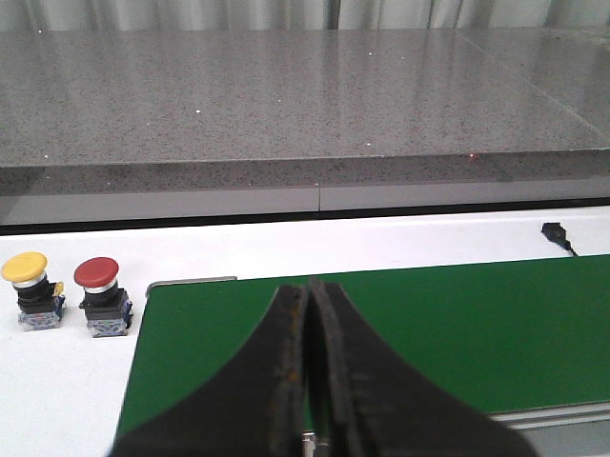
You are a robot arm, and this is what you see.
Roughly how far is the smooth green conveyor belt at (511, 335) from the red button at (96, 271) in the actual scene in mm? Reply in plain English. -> About 361 millimeters, straight-line.
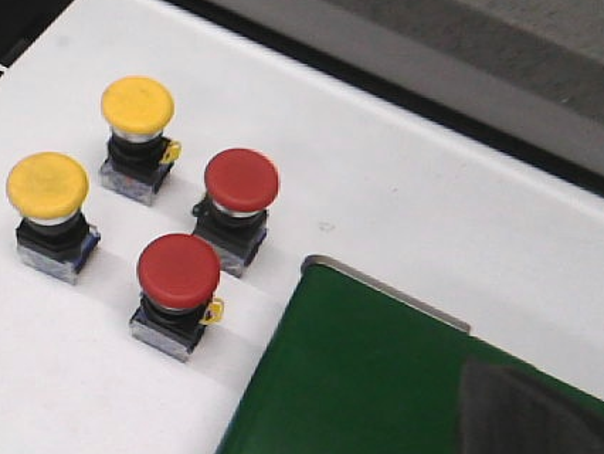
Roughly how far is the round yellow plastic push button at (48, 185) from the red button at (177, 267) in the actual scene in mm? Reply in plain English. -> About 74 millimeters, straight-line.
